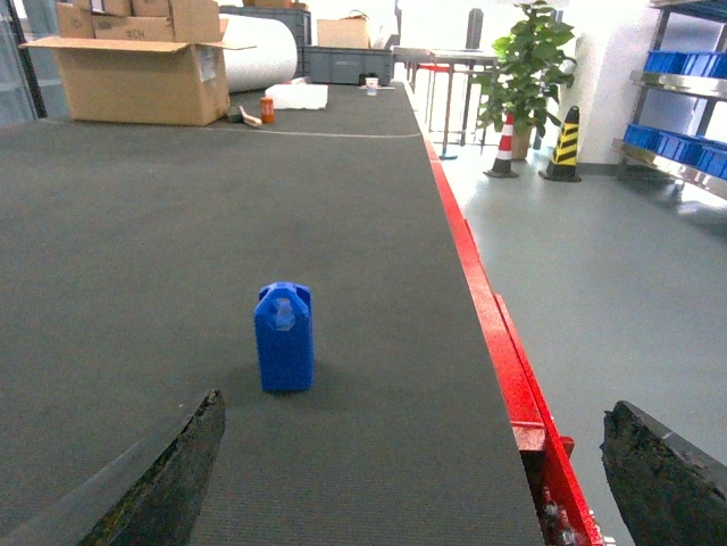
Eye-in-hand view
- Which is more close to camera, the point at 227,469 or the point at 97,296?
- the point at 227,469
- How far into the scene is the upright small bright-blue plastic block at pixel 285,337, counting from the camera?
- approximately 14.7 in
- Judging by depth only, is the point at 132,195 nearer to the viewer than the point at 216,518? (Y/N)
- N
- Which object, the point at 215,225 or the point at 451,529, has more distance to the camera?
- the point at 215,225
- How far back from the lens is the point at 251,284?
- approximately 22.8 in
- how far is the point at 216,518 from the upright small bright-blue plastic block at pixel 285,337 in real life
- approximately 5.4 in
